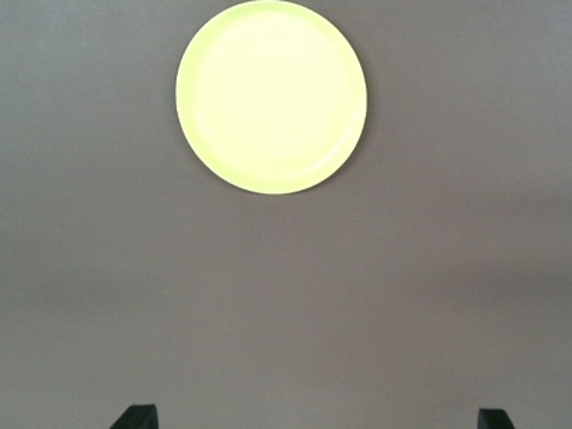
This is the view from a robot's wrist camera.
1. What's the left/right, up/down, in/out move that gets the jaws onto the yellow plate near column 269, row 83?
Left 0.074 m, up 0.156 m and forward 0.394 m
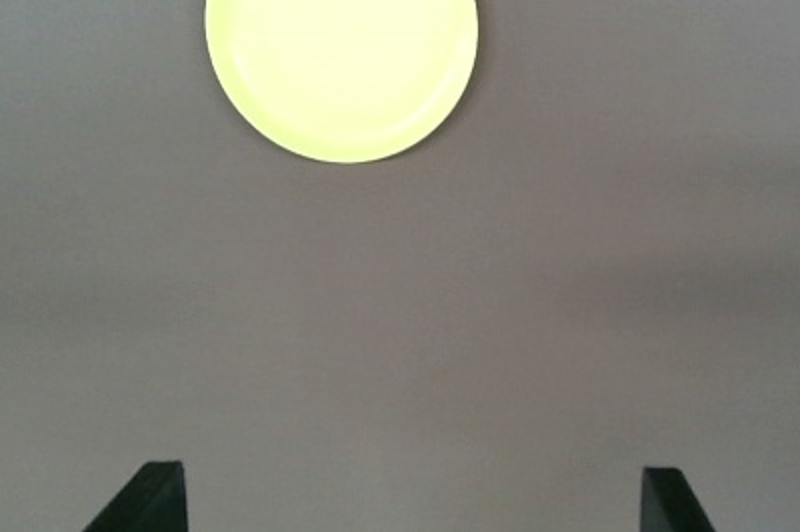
2. What's the left/right, up/down, in/out move that gets the jaws onto the yellow plate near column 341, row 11?
Left 0.077 m, up 0.150 m and forward 0.396 m
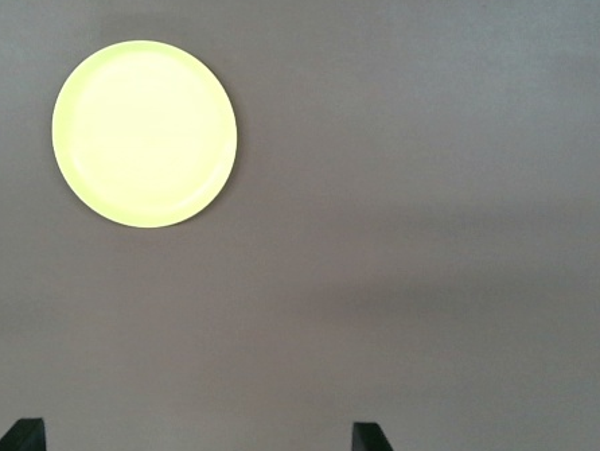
3. What's the left/right, up/down, in/out move that gets the jaws onto the yellow plate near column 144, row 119?
Left 0.082 m, up 0.145 m and forward 0.389 m
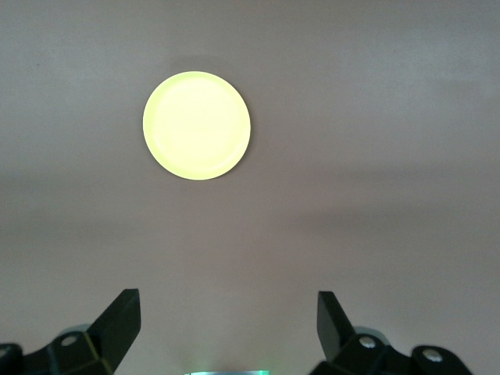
4. What's the left/right, up/down, in/out move that gets the jaws onto the yellow plate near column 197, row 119?
Left 0.082 m, up 0.139 m and forward 0.388 m
